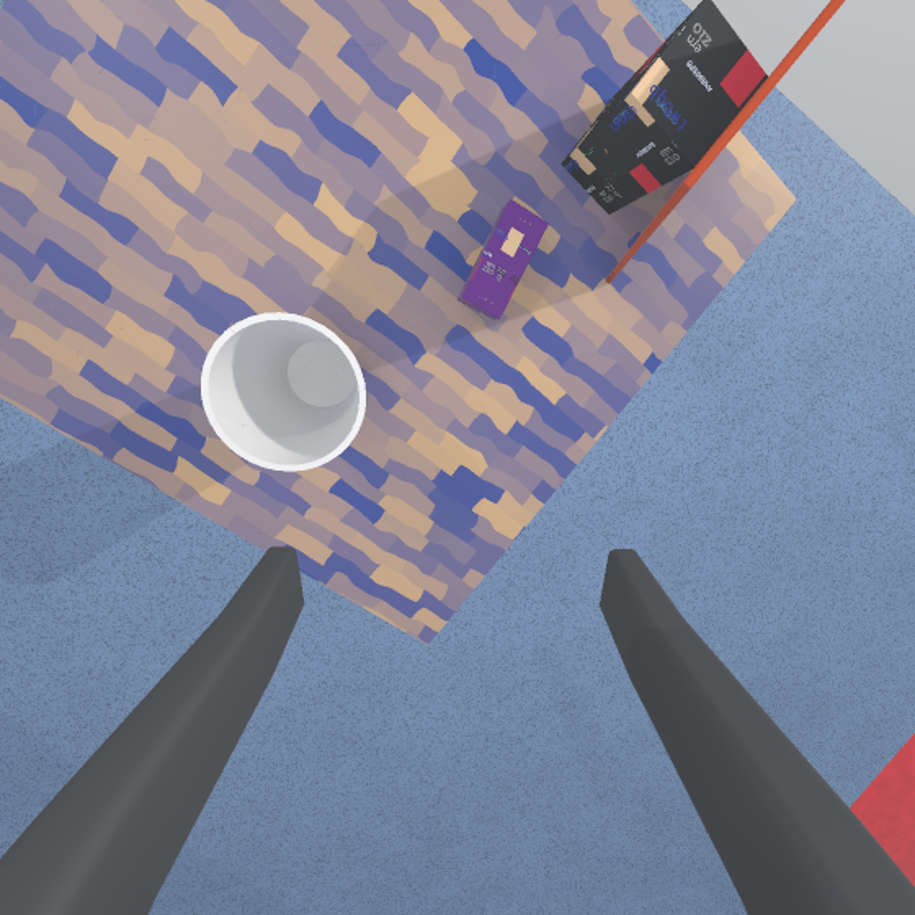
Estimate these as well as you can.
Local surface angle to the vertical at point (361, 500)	90°
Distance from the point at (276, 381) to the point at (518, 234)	171 mm
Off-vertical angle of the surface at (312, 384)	90°
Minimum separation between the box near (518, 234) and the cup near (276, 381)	74 mm
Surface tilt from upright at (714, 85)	90°
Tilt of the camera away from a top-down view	17°
